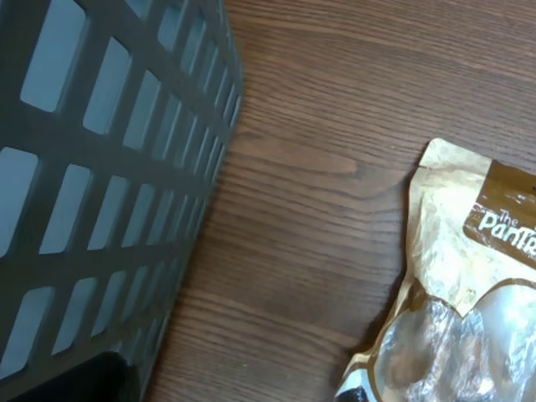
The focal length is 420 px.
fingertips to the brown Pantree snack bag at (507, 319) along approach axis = 5.5 in
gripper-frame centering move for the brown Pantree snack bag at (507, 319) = right by 4.5 in and down by 3.7 in
